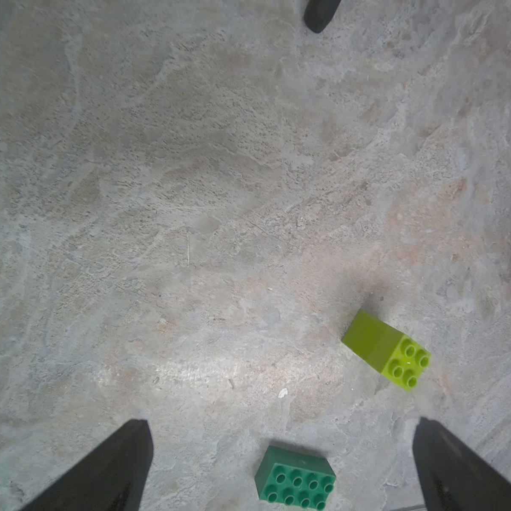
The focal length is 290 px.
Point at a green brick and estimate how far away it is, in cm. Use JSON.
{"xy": [293, 476], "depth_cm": 22.8}
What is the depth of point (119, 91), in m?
0.169
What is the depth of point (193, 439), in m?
0.219
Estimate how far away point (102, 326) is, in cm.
18.7
